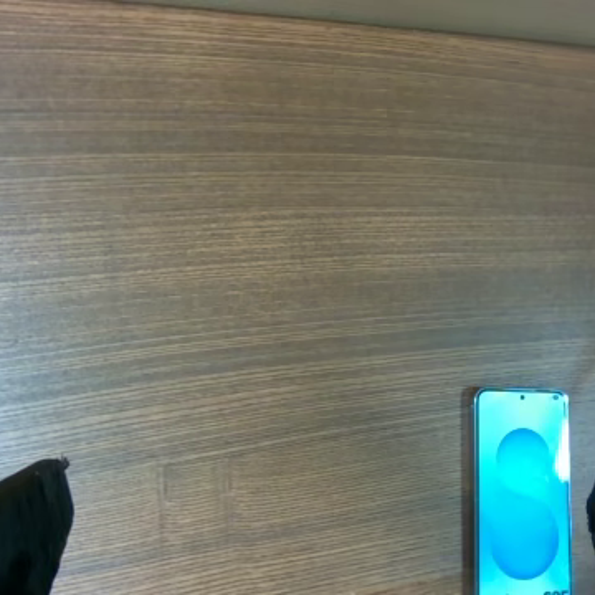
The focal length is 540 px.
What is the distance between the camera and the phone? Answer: The phone sits 34.8 centimetres from the camera.
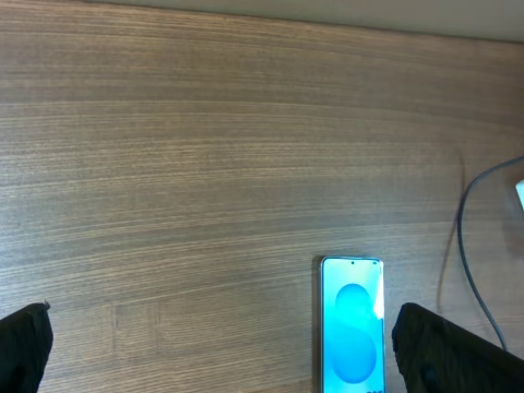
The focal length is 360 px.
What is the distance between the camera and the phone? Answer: The phone sits 35.4 centimetres from the camera.
